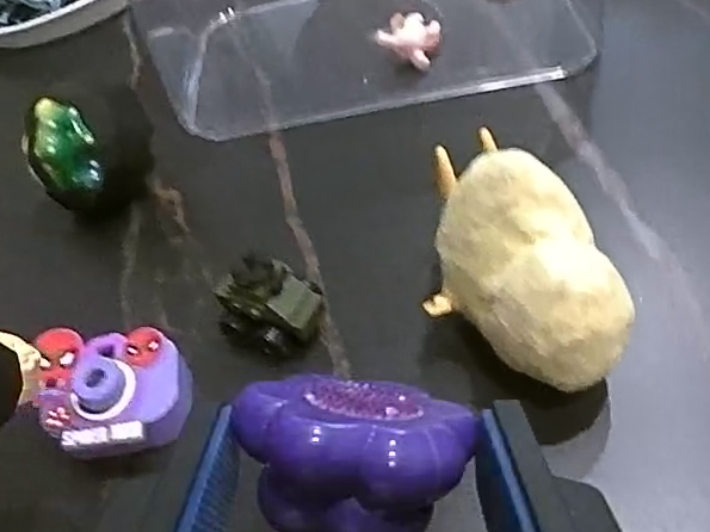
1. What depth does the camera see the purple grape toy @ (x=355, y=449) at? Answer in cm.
About 10 cm.
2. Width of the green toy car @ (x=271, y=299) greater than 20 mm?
Yes.
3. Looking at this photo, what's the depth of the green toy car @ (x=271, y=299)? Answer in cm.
Around 25 cm.
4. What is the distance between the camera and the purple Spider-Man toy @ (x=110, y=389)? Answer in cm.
24 cm from the camera.
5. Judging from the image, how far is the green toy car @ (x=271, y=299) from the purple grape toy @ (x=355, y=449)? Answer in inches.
approx 6 in
